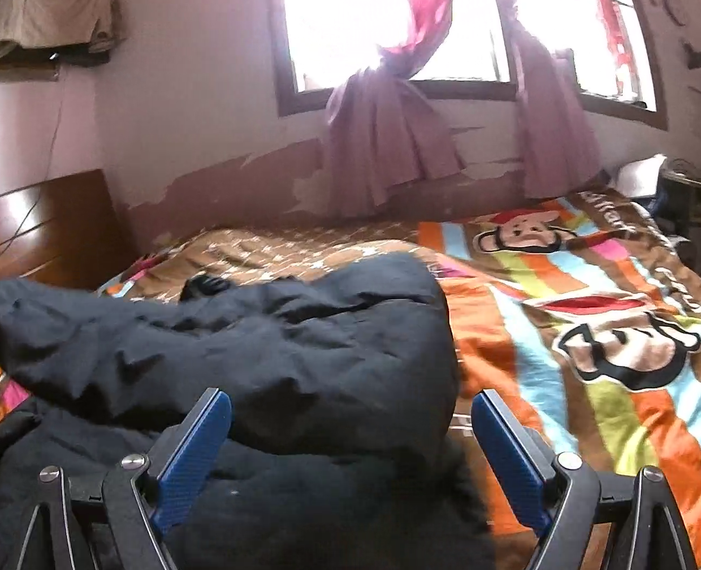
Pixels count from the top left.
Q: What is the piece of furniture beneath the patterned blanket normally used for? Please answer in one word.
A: Sleeping
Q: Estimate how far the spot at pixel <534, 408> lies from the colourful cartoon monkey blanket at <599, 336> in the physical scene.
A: 24.4 centimeters.
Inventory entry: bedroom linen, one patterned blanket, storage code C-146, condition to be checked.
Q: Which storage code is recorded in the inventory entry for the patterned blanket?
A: Storage code C-146
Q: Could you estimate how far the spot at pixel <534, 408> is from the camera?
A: 28.2 centimeters.
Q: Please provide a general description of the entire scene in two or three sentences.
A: The photo shows a bedroom in which a dark, padded garment or fabric item lies on a bed covered with a colourful blanket bearing cartoon faces. Behind the bed, knotted curtains hang at a bright window set in a wall with patchy paint. Two gripper jaws are visible at the lower edge of the view.
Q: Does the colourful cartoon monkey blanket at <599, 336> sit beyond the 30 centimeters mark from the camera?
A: Yes.
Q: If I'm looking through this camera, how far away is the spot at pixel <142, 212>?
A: 129.5 centimeters.
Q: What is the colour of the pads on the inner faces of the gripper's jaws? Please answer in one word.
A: Blue
